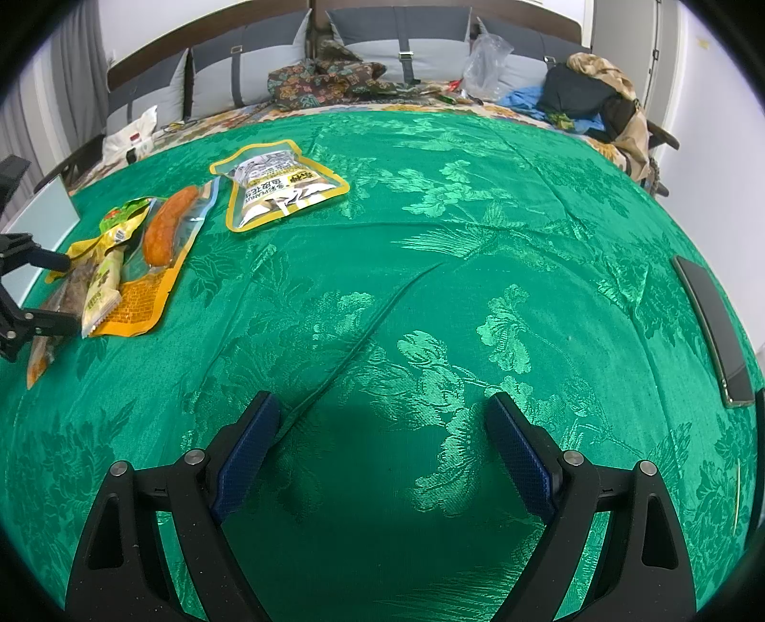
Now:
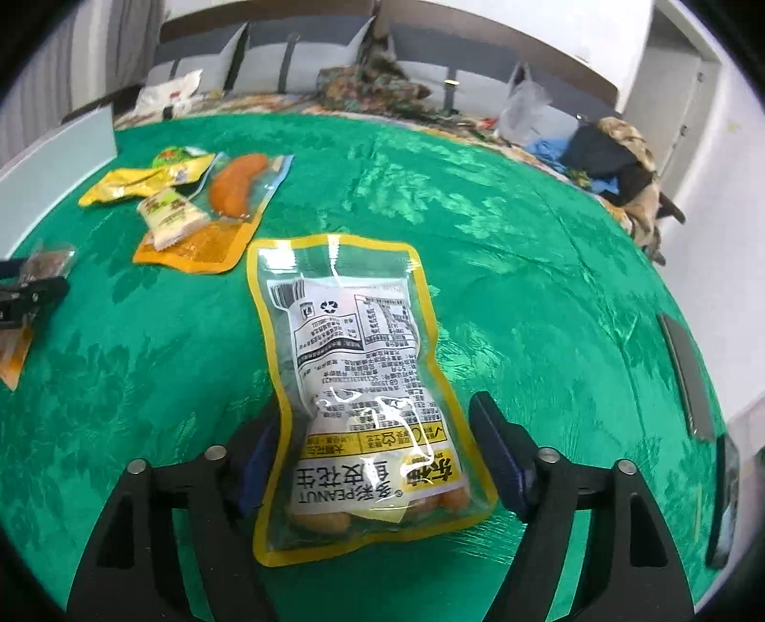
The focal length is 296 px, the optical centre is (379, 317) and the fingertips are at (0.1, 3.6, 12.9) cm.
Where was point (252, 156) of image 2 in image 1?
[181, 192]
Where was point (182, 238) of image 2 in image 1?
[120, 303]
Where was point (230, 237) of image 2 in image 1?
[155, 289]
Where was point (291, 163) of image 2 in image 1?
[219, 186]
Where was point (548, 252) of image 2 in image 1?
[525, 212]
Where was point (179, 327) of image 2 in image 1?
[125, 394]
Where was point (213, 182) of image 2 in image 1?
[146, 232]
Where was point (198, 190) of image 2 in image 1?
[140, 243]
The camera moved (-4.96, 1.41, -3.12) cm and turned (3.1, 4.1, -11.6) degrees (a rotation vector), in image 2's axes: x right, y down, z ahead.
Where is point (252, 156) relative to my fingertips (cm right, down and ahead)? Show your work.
In image 1: (181, 192)
Lens distortion: too large to triangulate
Estimated depth ≈ 24.3 cm
Right of the camera ≈ -12.6 cm
Down from the camera ≈ -15.9 cm
From the fingertips = (right, down, depth) - fingertips = (-12.6, -15.9, 24.3) - (0.1, 3.6, 12.9) = (-12.7, -19.5, 11.4) cm
Would closing now pinch that exact spot? no
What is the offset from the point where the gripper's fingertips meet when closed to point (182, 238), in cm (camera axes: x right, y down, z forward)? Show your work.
In image 1: (120, 303)
Lens distortion: too large to triangulate
Estimated depth ≈ 16.7 cm
Right of the camera ≈ -13.6 cm
Down from the camera ≈ -5.4 cm
From the fingertips = (right, down, depth) - fingertips = (-13.6, -5.4, 16.7) - (0.1, 3.6, 12.9) = (-13.7, -9.0, 3.8) cm
Would closing now pinch that exact spot? no
